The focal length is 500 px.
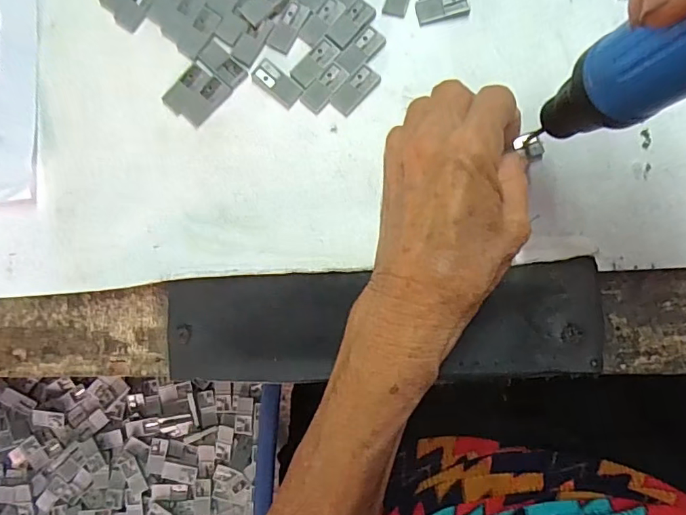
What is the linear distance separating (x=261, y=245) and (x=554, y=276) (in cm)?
14.6

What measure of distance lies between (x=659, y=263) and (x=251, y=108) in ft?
0.734

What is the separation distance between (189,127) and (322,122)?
7.3 cm

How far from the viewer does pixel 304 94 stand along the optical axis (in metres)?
0.270

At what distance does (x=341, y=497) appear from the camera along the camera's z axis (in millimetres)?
206

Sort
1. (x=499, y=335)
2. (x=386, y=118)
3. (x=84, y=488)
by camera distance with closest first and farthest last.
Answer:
(x=499, y=335)
(x=386, y=118)
(x=84, y=488)

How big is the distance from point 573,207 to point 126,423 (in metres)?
0.374

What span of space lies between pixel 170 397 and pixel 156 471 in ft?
0.194

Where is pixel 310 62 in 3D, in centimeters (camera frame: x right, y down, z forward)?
(-1.8, -10.6, 27.1)

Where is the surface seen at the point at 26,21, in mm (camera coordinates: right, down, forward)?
(-180, -134, 283)

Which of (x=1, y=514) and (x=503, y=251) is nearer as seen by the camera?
(x=503, y=251)

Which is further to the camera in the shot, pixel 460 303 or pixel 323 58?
pixel 323 58

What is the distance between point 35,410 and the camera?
414mm

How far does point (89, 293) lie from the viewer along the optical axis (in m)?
0.264

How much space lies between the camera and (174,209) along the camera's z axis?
265 millimetres

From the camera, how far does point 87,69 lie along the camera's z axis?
0.276 metres

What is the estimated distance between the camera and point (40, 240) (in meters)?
0.267

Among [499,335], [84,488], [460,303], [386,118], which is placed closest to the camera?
[460,303]

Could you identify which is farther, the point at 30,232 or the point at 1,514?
the point at 1,514

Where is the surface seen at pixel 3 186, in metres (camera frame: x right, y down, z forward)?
(-0.181, -0.038, 0.266)

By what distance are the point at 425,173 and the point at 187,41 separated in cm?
16.5

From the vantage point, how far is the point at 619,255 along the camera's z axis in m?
0.251

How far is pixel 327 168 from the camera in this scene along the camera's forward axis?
267 millimetres
